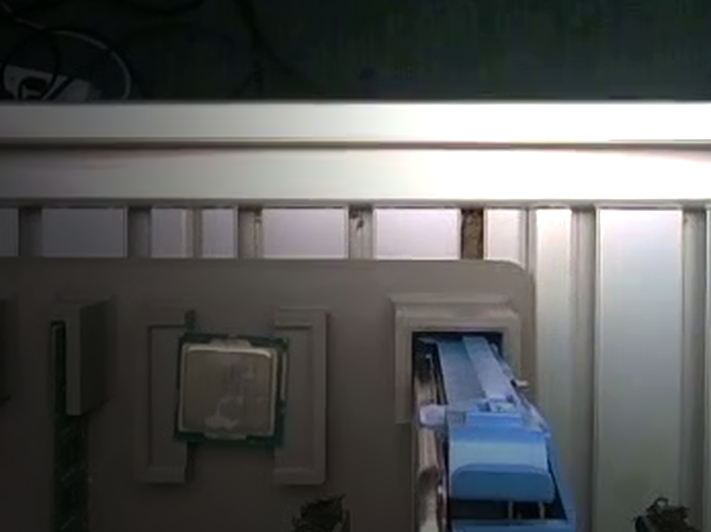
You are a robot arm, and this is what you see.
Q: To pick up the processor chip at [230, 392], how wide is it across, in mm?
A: 36 mm
